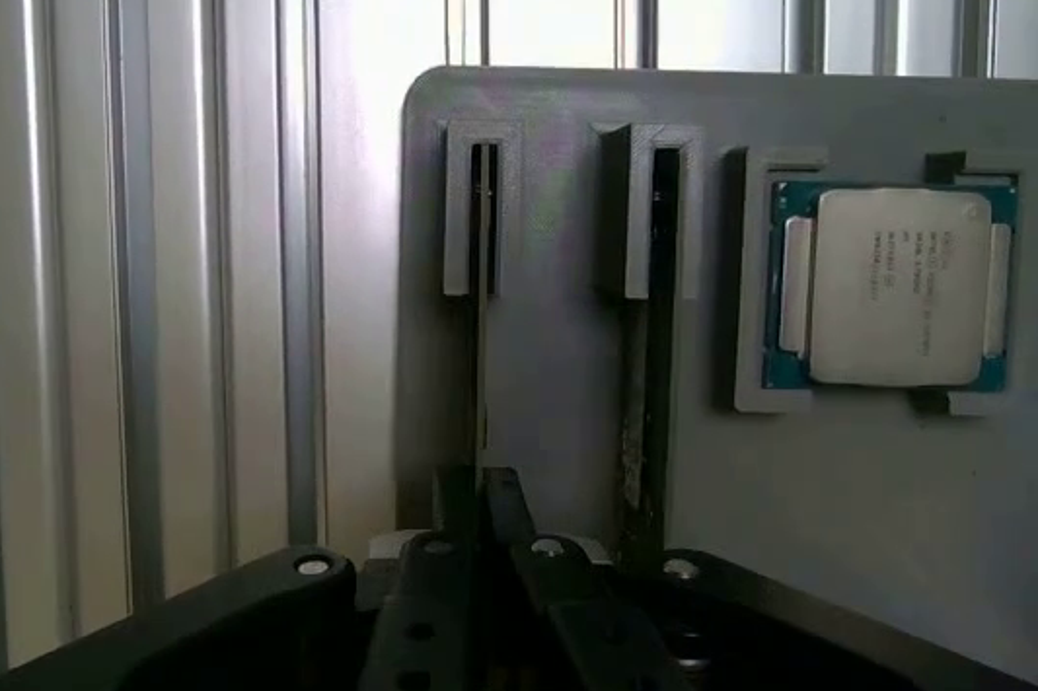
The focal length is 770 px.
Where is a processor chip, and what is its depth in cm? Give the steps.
Location: (889, 277)
Endpoints: (771, 283), (1005, 288)
Span in the image = sqrt((1005 - 771)^2 + (288 - 283)^2) = 234 px
Actual span: about 5.1 cm
Depth = focal length * actual span / span in the image = 770 * 5.1 / 234 = 16.8 cm
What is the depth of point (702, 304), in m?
0.175
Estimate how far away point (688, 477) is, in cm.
17.7
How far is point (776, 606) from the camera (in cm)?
9.1
